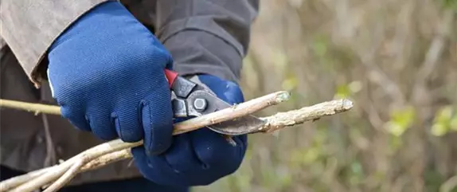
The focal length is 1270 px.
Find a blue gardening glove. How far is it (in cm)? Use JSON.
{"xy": [197, 150], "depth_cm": 124.0}
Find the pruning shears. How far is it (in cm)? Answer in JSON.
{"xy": [205, 105], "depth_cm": 117.3}
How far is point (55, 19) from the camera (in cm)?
119.8
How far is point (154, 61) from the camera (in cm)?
115.2
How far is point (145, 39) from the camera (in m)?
1.16
